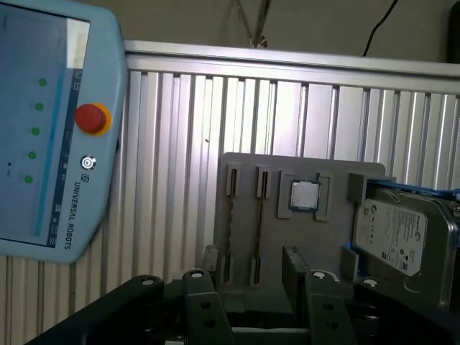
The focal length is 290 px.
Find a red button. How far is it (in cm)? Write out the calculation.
Pixel: (90, 116)
Endpoints: (90, 104), (90, 132)
Apparent span = 132 - 104 = 28 px
True span ≈ 2.9 cm
Depth = focal length × true span / apparent span = 290 × 2.9 / 28 = 30.0 cm
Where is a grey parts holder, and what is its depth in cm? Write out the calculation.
Pixel: (257, 221)
Endpoints: (215, 230), (351, 240)
Apparent span = √((351 - 215)² + (240 - 230)²) = 136 px
True span ≈ 17.3 cm
Depth = focal length × true span / apparent span = 290 × 17.3 / 136 = 36.9 cm
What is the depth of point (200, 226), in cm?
36.0
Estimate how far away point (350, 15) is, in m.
1.009
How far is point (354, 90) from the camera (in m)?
0.352
